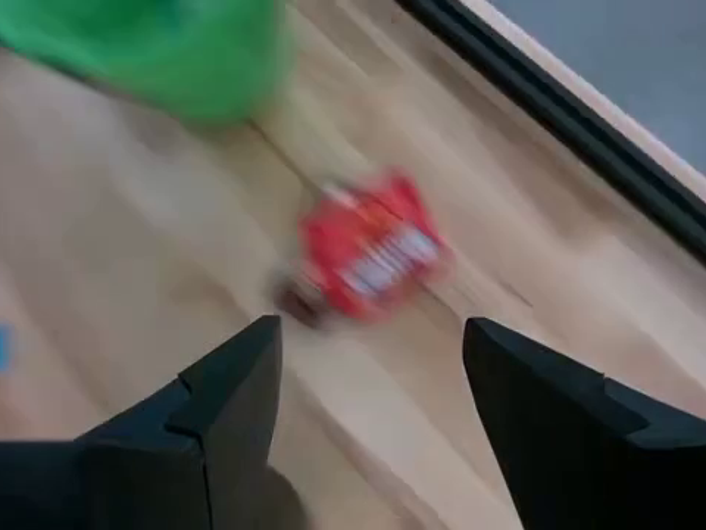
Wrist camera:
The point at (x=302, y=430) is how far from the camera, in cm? 30.8 cm
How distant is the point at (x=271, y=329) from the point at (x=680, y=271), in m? 0.286 m
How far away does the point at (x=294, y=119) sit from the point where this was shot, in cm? 34.2 cm
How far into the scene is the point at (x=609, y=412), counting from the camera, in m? 0.064 m
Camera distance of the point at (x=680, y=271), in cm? 28.9 cm
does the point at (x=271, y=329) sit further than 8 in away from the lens no
